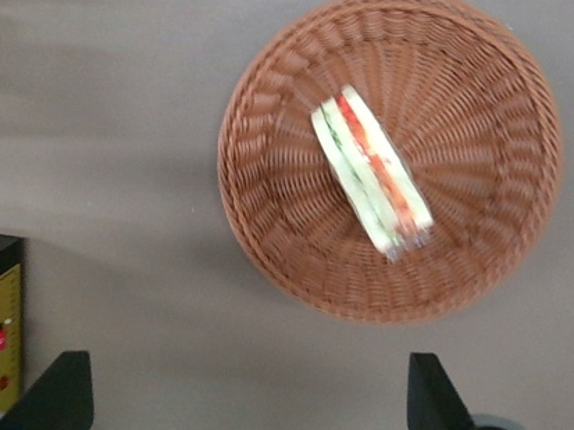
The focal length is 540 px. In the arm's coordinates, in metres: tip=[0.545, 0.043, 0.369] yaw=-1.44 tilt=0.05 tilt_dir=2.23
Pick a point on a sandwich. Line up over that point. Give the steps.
Sandwich: pixel (371, 175)
Spot straight below the gripper: (296, 171)
Gap right in the image ≈ 0.063 m
Gap up in the image ≈ 0.010 m
Image right, in the arm's axes = (cos(yaw), sin(yaw)) = (cos(-1.44), sin(-1.44)) = (0.130, -0.991)
Image up, in the arm's axes = (-sin(yaw), cos(yaw)) = (0.991, 0.130)
Move = gap right · image right + gap up · image up = 0.063 · (0.130, -0.991) + 0.010 · (0.991, 0.130) = (0.018, -0.061) m
New position = tip + move = (0.545, 0.043) + (0.018, -0.061) = (0.563, -0.018) m
Distance to move = √(0.018² + (-0.061)²) = 0.064 m
Lined up before moving (within 0.02 m)? 0.064 ≥ 0.02, so no
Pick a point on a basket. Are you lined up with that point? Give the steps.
Basket: pixel (485, 125)
Spot straight below the gripper: (296, 171)
Gap right in the image ≈ 0.174 m
Gap up in the image ≈ 0.043 m
Image right, in the arm's axes = (cos(yaw), sin(yaw)) = (cos(-1.44), sin(-1.44)) = (0.130, -0.991)
Image up, in the arm's axes = (-sin(yaw), cos(yaw)) = (0.991, 0.130)
Move = gap right · image right + gap up · image up = 0.174 · (0.130, -0.991) + 0.043 · (0.991, 0.130) = (0.065, -0.167) m
New position = tip + move = (0.545, 0.043) + (0.065, -0.167) = (0.610, -0.124) m
Distance to move = √(0.065² + (-0.167)²) = 0.179 m
Lined up (within 0.02 m)? 0.179 ≥ 0.02, so no
